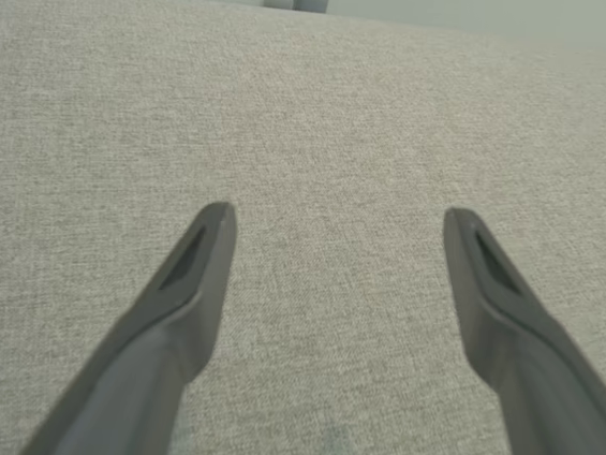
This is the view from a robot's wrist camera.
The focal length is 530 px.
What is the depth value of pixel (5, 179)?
18.4 cm
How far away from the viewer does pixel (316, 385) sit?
16.3 cm
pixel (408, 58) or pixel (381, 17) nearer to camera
pixel (408, 58)
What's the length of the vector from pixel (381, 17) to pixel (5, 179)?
64.1 cm
